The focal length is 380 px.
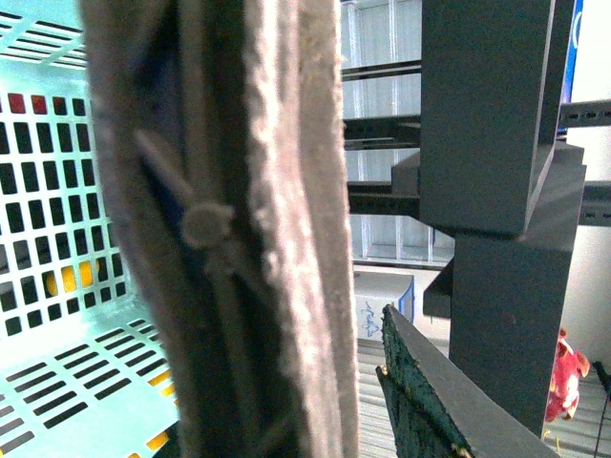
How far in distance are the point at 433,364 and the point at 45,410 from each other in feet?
0.896

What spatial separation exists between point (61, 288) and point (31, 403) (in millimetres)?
89

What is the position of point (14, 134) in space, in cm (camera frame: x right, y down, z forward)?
(-20.4, -7.0, 26.5)

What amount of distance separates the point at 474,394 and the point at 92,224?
0.324 metres

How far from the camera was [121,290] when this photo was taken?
34.4cm

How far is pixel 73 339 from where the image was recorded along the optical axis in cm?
31.1

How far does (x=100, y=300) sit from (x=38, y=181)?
4.37 inches

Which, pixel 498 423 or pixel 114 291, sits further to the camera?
pixel 114 291

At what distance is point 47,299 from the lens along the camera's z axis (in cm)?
29.8

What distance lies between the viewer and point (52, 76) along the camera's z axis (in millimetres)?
273

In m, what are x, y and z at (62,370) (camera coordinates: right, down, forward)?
(-0.179, 0.101, 0.279)

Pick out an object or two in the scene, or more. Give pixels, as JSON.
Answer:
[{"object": "brown handle", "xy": [221, 230]}]

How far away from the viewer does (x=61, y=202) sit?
0.294 m

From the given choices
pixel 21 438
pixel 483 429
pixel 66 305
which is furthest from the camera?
pixel 66 305

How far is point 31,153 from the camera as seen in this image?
0.895 feet

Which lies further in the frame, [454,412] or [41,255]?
[41,255]

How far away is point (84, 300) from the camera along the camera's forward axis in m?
0.320

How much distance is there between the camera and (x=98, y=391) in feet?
0.857
